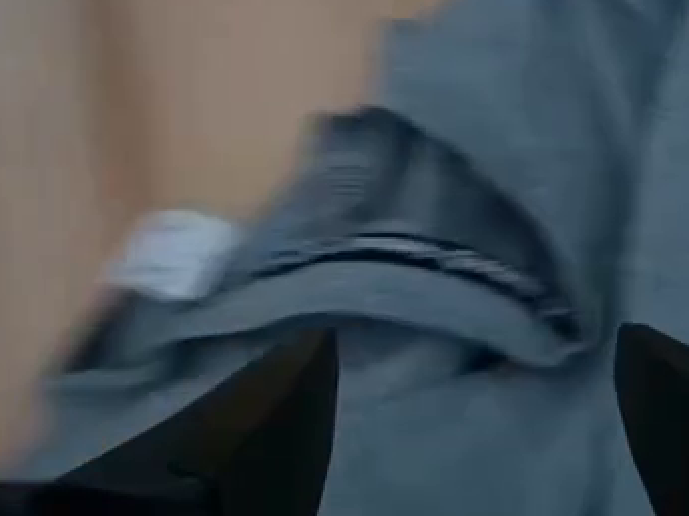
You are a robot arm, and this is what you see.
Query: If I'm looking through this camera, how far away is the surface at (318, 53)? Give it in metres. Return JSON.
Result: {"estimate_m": 0.269}
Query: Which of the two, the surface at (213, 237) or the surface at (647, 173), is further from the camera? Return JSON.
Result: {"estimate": "surface at (213, 237)"}
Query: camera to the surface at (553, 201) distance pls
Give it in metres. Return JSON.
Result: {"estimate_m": 0.225}
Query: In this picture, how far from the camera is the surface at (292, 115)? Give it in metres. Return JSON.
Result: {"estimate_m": 0.268}
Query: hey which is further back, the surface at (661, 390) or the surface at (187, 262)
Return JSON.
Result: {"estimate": "surface at (187, 262)"}
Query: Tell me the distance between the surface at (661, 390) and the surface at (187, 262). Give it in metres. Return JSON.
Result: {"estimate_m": 0.212}
